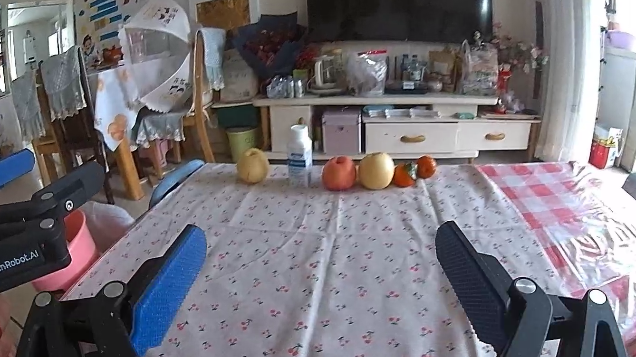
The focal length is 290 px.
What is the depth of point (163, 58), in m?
1.515
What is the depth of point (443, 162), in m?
1.661
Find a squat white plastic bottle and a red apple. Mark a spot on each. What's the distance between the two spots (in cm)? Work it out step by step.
Squat white plastic bottle: at (298, 147), depth ≈ 62.3 cm
Red apple: at (338, 175), depth ≈ 60.8 cm
Difference in the image plane ≈ 10.2 cm
Depth difference = 62.3 − 60.8 = 1.5 cm
Distance = √(difference in the image plane² + depth difference²) = √(10.2² + 1.5²) = 10.3 cm
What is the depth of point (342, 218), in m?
0.528
